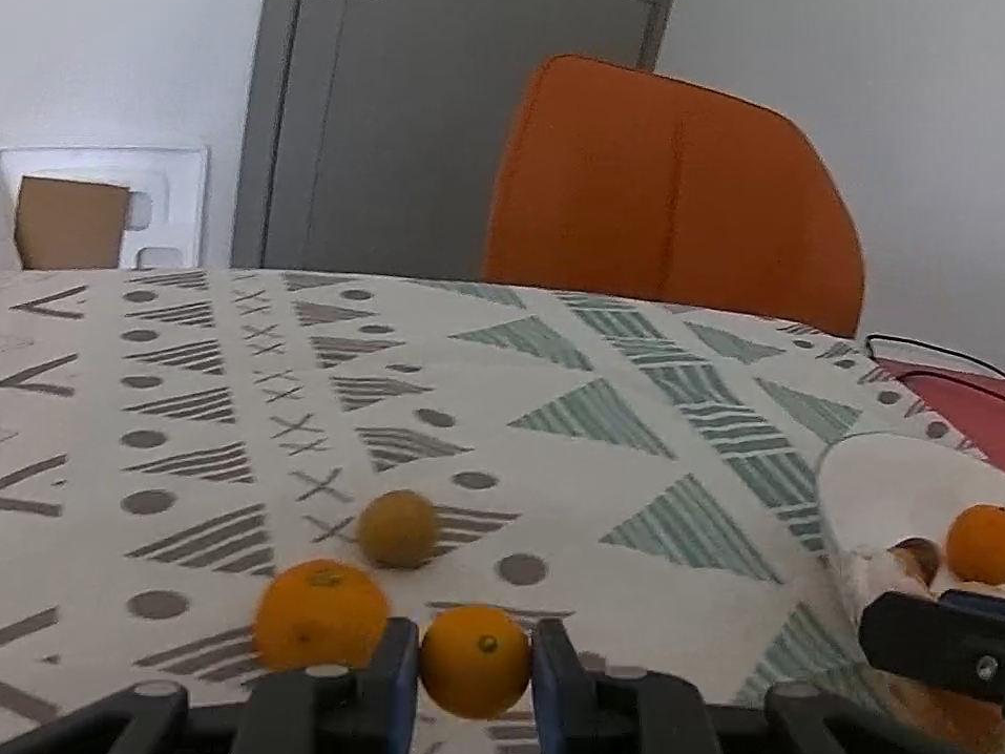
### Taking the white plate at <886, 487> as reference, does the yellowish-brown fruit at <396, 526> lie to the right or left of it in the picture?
Left

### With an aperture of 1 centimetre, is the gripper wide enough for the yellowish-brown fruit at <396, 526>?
No

